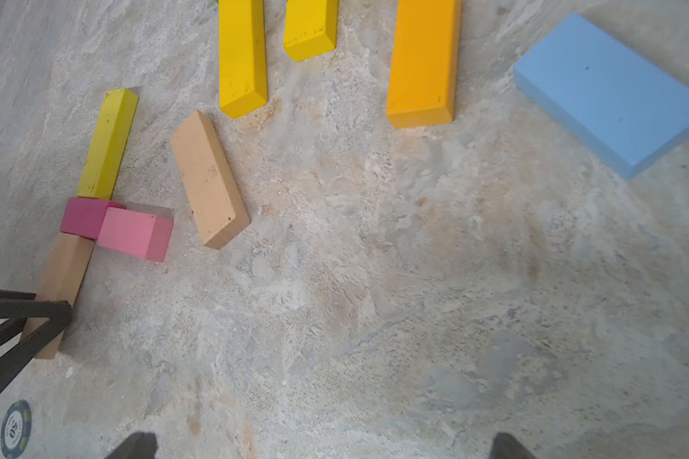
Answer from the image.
What's the sideways correction so the jaws line up with the pink block near <134, 232> (centimeters)?
=> left 13.0 cm
Looking at the wrist feed, should the fingers be moved up or down to point at the light blue block near <624, 106>?
=> up
Verify: TCP axis passes within 4 cm of the wooden block near <220, 213>. Yes or no?
=> no
how far do the fingers have to go forward to get to the pink block near <134, 232>
In centimeters, please.
=> 18.0 cm
How far forward must the end effector still travel before its fingertips come level with the wooden block near <220, 213> (centimeters)?
=> 15.2 cm
If the hand keeps moving straight where it points, how far until the fingertips are level with the light blue block near <624, 106> (centimeters)?
=> 8.3 cm
